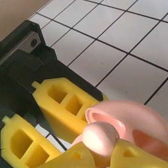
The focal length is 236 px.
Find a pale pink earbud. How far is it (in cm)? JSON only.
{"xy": [100, 138], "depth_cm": 8.3}
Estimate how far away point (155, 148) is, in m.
0.105
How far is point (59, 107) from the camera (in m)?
0.126
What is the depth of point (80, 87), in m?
0.134
